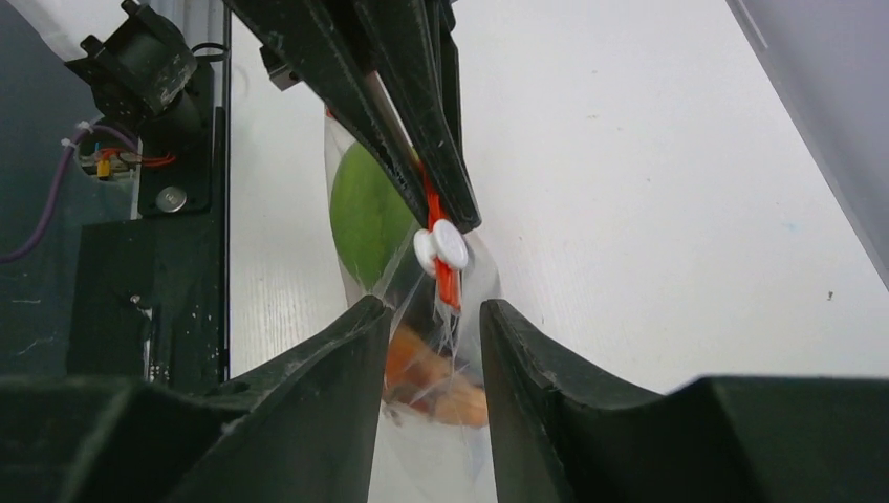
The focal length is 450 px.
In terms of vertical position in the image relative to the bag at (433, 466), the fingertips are further up.
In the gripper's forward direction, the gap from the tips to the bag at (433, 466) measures 0.026 m.
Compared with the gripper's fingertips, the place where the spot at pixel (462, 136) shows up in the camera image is higher.
